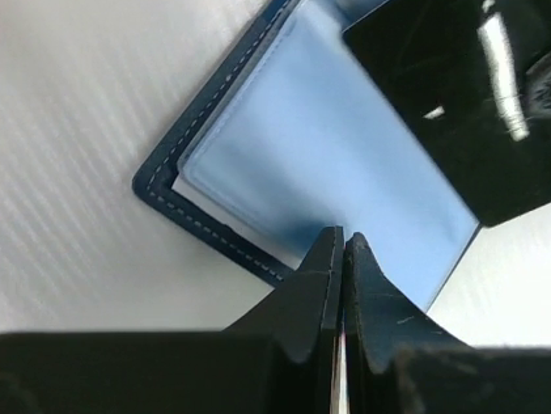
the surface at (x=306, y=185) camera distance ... 14 centimeters.
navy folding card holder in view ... Yes.
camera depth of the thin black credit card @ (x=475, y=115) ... 14 centimeters.
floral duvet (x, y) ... Not in frame.
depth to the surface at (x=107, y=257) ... 14 centimeters.
